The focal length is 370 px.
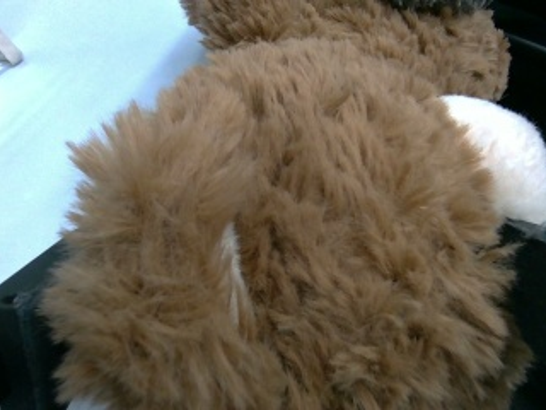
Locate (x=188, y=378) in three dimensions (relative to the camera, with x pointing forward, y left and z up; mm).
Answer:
(56, 13, -26)

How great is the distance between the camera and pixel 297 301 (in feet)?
0.205

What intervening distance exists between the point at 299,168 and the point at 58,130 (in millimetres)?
190

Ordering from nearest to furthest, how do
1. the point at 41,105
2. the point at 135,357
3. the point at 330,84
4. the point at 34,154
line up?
1. the point at 135,357
2. the point at 330,84
3. the point at 34,154
4. the point at 41,105

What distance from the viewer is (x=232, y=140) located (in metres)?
0.071

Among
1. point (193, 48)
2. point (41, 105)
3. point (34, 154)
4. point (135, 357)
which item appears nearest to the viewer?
point (135, 357)

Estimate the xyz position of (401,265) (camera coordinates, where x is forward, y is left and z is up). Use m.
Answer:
(0.064, -0.022, -0.011)

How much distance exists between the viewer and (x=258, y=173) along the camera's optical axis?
0.070 m

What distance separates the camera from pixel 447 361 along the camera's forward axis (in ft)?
0.209

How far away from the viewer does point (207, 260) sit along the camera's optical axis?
0.205ft

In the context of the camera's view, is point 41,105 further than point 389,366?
Yes

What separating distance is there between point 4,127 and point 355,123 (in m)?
0.210

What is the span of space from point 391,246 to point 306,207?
1.6 cm

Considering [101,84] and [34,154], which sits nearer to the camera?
[34,154]

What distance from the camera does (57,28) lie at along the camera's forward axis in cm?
26.3

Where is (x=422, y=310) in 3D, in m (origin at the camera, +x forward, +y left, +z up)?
(0.063, -0.026, -0.018)

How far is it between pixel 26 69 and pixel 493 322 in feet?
0.911

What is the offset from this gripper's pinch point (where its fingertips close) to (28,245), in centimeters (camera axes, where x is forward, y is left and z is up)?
(5.2, 12.0, -1.0)

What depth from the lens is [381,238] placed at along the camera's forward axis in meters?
0.065

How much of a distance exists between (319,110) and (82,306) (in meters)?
0.056

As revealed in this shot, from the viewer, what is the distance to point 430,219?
6.8 cm

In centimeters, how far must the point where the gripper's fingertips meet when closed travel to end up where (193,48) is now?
21.9

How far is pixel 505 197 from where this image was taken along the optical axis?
0.083 meters

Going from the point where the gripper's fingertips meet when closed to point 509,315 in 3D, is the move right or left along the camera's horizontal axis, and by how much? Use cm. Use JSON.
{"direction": "right", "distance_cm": 3.7}

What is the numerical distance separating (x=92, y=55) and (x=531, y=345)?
0.925ft

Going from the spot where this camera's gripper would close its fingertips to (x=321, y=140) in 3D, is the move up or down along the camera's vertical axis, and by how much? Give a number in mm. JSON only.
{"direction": "up", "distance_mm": 20}
